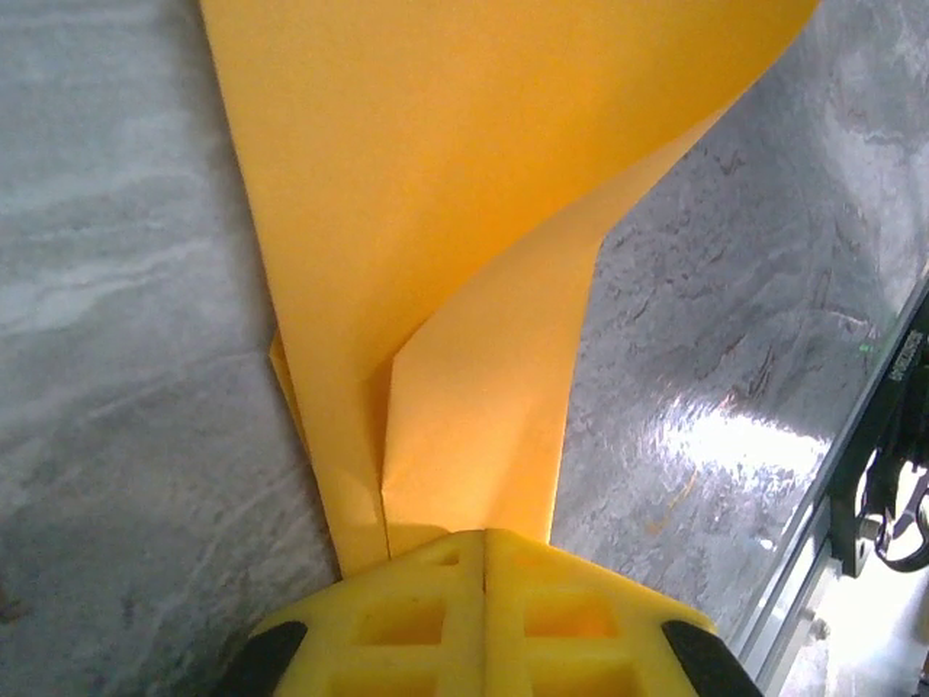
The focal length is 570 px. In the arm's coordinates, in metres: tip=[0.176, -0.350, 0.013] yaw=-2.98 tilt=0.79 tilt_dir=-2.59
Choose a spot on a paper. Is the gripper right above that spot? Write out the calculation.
Paper: at (479, 218)
Where the gripper would land: (469, 557)
Offset right in the picture ≈ -0.002 m
Offset up in the picture ≈ 0.055 m
Picture right, in the arm's axes = (cos(yaw), sin(yaw)) = (cos(-2.98), sin(-2.98)) = (-0.987, -0.161)
Picture up, in the arm's axes = (-sin(yaw), cos(yaw)) = (0.161, -0.987)
Move = offset right * picture right + offset up * picture up = -0.002 * (-0.987, -0.161) + 0.055 * (0.161, -0.987) = (0.011, -0.054) m
Goal = tip + move = (0.176, -0.350) + (0.011, -0.054) = (0.187, -0.404) m
Distance to move = sqrt(0.011^2 + (-0.054)^2) = 0.055 m
Lined up (within 0.02 m)? 0.055 >= 0.02, so no
